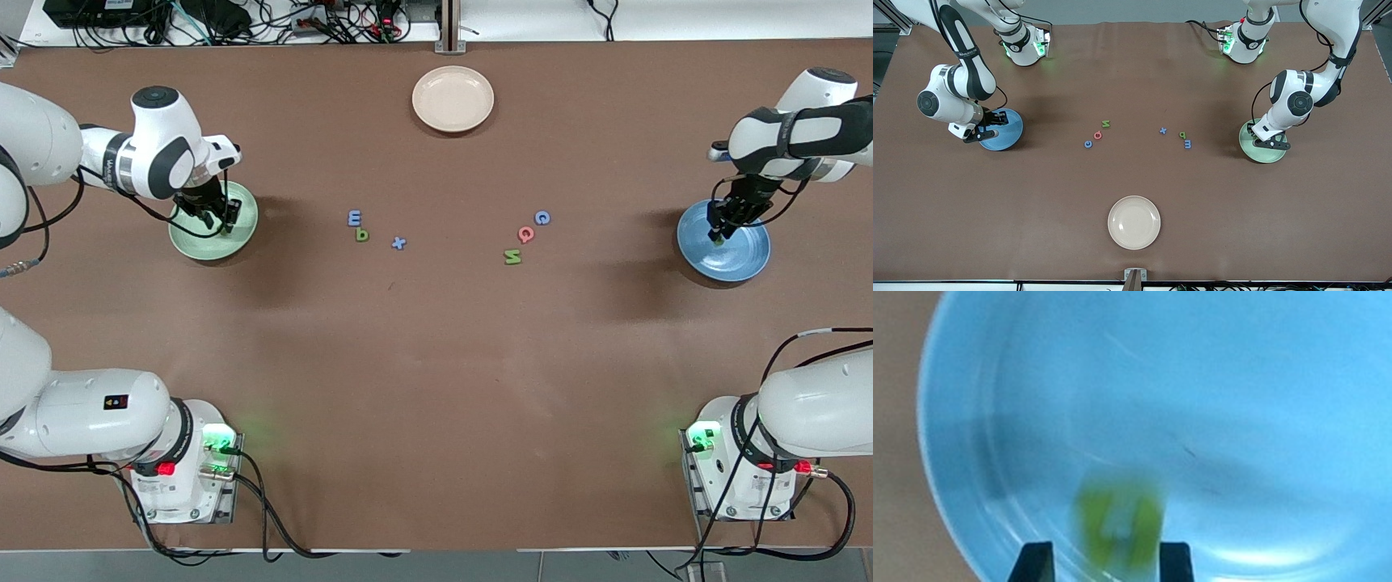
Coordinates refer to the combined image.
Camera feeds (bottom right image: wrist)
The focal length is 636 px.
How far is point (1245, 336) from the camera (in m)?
0.189
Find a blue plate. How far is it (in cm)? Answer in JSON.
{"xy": [1307, 362], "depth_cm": 18.9}
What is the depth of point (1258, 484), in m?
0.207
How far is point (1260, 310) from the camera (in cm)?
18.5
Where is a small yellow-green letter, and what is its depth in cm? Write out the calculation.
Location: (1115, 524)
Edges: (1078, 521), (1161, 521)
Size in the image = 1161 − 1078 = 83 px
Actual size ≈ 2.9 cm
Depth = focal length × actual size ÷ size in the image = 636 × 2.9 ÷ 83 = 22.2 cm
